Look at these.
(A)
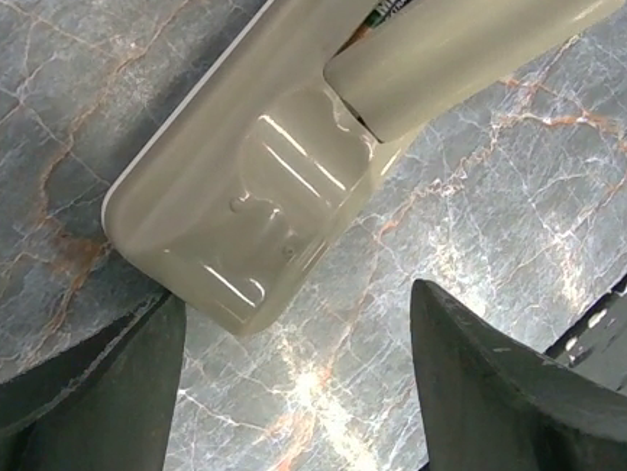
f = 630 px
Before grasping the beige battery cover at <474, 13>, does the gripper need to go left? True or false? false
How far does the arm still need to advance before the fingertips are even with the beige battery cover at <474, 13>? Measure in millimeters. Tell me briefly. Something like 25 mm.
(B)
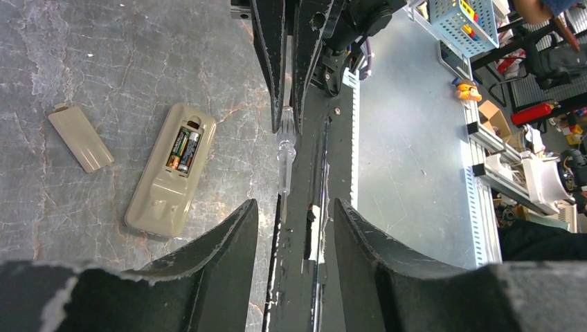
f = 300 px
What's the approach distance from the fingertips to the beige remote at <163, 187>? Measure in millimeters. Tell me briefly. 75 mm in the pointing direction.
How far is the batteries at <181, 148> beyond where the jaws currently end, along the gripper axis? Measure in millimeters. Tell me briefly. 118 mm.
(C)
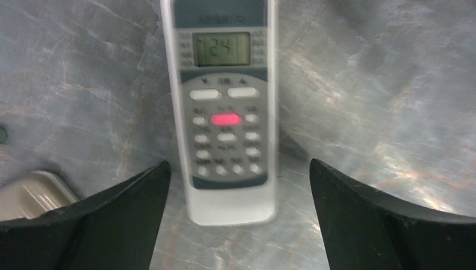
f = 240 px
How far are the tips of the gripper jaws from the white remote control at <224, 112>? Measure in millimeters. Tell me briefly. Around 39 mm, I'd say.
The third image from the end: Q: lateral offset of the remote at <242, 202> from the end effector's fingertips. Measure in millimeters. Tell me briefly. Looks like 10 mm to the left.
